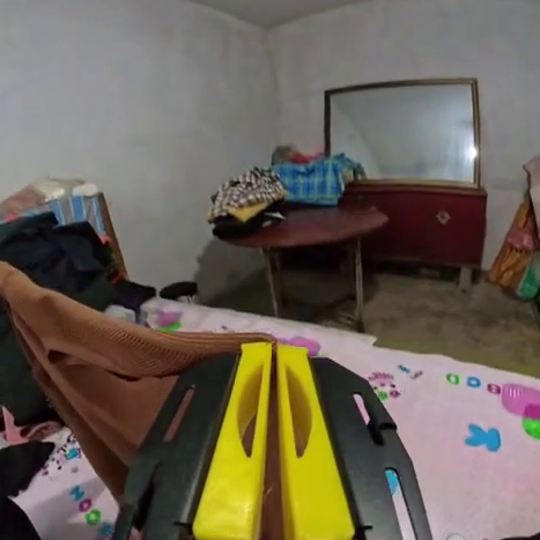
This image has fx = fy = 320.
The camera is separated from the spot at 532,148 by 230 centimetres.
The camera is separated from the spot at 360,87 by 299 centimetres.
The camera is separated from the spot at 318,281 by 296 centimetres.
The camera is separated from the spot at 386,177 by 310 centimetres.
The camera is separated from the spot at 149,231 by 233 centimetres.
